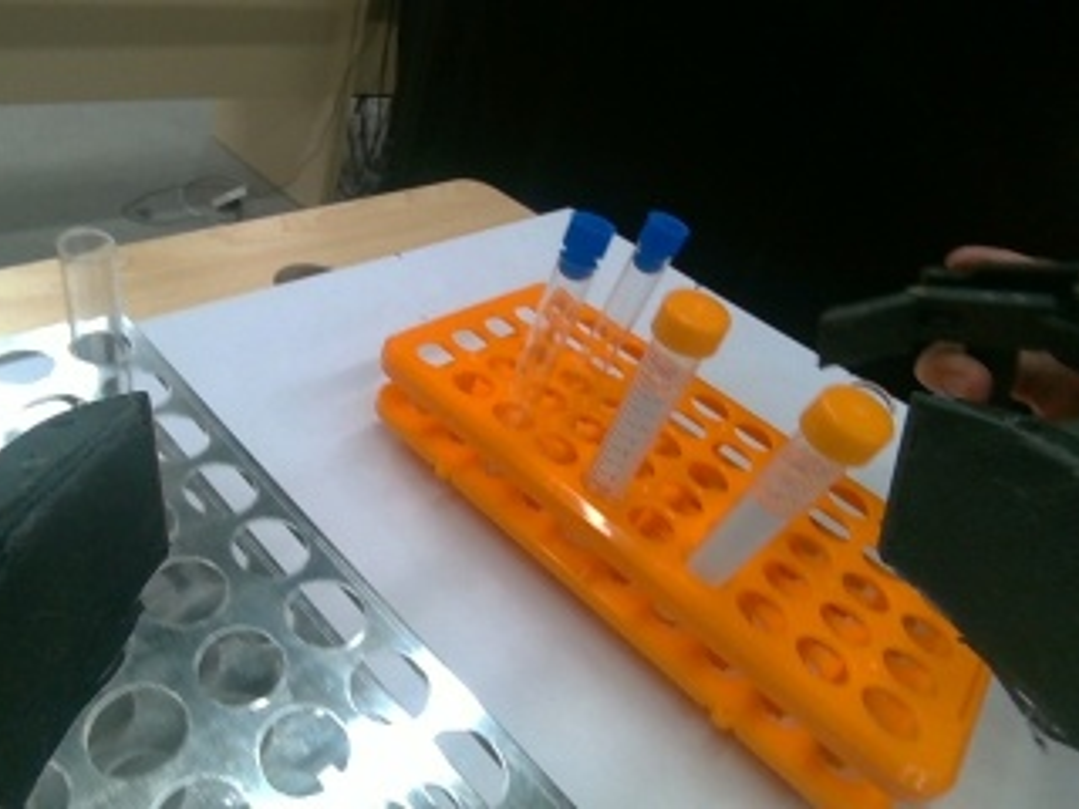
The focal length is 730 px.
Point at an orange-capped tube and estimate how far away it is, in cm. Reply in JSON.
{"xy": [841, 439], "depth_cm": 18.9}
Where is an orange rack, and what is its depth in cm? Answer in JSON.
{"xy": [831, 669], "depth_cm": 23.4}
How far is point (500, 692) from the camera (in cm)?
25.1
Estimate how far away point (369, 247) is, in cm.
51.2
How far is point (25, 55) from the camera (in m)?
1.28
